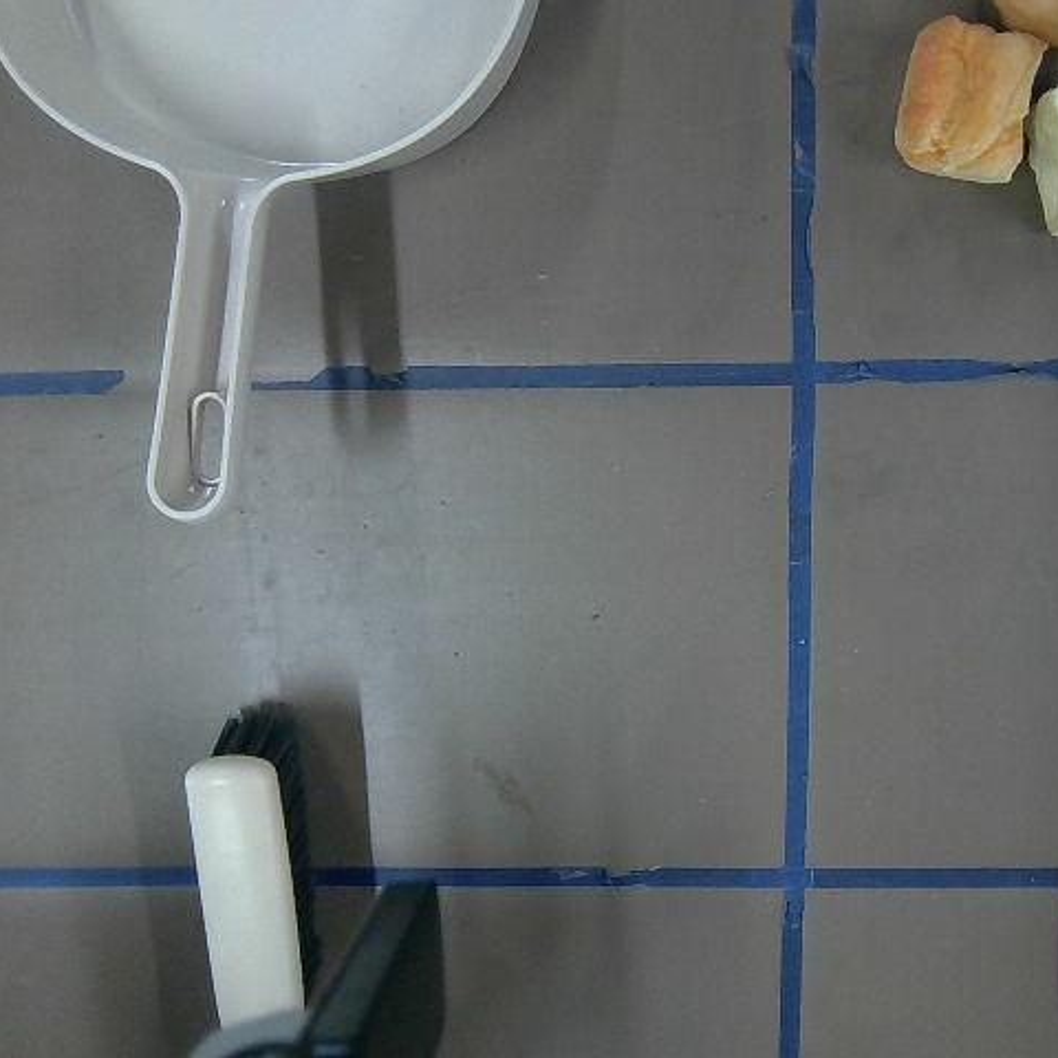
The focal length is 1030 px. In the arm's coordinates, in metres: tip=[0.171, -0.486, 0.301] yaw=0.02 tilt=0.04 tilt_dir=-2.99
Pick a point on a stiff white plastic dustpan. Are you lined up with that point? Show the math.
Stiff white plastic dustpan: pixel (239, 98)
Going straight down, the gripper lands at: (721, 577)
Gap right in the image ≈ -0.202 m
Gap up in the image ≈ 0.211 m
Image right, in the arm's axes = (cos(yaw), sin(yaw)) = (cos(0.02), sin(0.02)) = (1.000, 0.020)
Image up, in the arm's axes = (-sin(yaw), cos(yaw)) = (-0.020, 1.000)
Move = gap right · image right + gap up · image up = -0.202 · (1.000, 0.020) + 0.211 · (-0.020, 1.000) = (-0.206, 0.207) m
New position = tip + move = (0.171, -0.486) + (-0.206, 0.207) = (-0.035, -0.279) m
Distance to move = √((-0.206)² + 0.207²) = 0.292 m
Lined up (within 0.02 m)? 0.292 ≥ 0.02, so no
